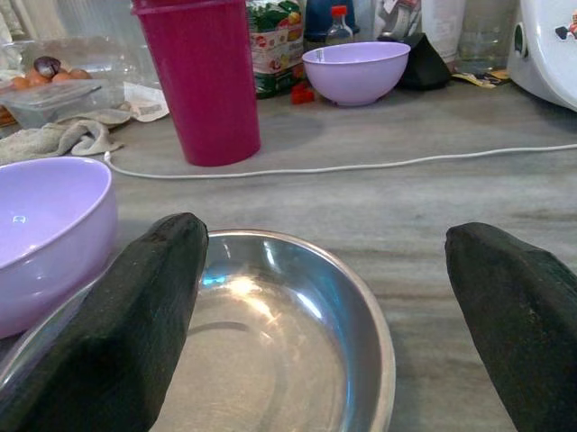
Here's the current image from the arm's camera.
* **pixel (x=480, y=271) observed depth:** 0.084 metres
* **distance from pixel (x=298, y=255) to pixel (x=408, y=137):** 0.244 metres
* **pixel (x=444, y=94)/pixel (x=298, y=255) closer to camera:** pixel (x=298, y=255)
* **camera depth of pixel (x=408, y=137):** 0.381 metres
* **pixel (x=251, y=132) or pixel (x=295, y=196) farther away:** pixel (x=251, y=132)
* **pixel (x=571, y=240) depth (from camera):** 0.219 metres
